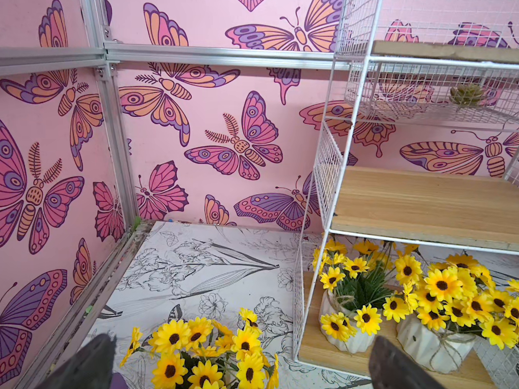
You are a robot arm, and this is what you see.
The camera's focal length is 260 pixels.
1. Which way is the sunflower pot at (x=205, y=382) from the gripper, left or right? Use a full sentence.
In this image, the sunflower pot at (x=205, y=382) sits on the gripper's left.
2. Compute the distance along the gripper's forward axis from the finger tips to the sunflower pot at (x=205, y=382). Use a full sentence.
The fingertips would draw even with the sunflower pot at (x=205, y=382) after a forward move of 96 millimeters.
